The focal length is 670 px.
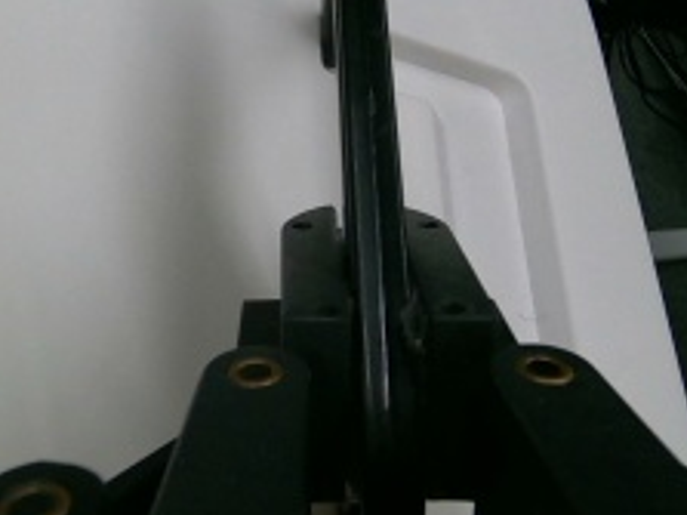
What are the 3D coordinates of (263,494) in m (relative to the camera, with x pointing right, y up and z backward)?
(-0.007, -0.020, -0.056)

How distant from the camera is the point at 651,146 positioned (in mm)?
1671

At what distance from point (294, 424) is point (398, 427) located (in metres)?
0.020

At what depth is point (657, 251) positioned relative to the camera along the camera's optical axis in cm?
151.7

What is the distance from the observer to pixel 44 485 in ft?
0.197

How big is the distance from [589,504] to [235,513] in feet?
0.094

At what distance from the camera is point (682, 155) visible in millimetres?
1716

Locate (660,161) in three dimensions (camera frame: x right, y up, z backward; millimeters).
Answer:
(771, 236, -1666)

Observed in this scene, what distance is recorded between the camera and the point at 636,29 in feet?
5.869

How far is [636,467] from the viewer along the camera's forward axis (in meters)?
0.060

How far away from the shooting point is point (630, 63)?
68.87 inches

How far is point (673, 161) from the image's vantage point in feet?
5.537

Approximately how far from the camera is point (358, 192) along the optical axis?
90mm

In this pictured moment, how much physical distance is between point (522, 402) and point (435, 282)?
0.073 feet

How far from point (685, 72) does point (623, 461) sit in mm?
2074

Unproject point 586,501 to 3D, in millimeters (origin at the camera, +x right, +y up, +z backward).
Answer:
(20, -20, -57)

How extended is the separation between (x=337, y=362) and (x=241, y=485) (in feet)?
0.085
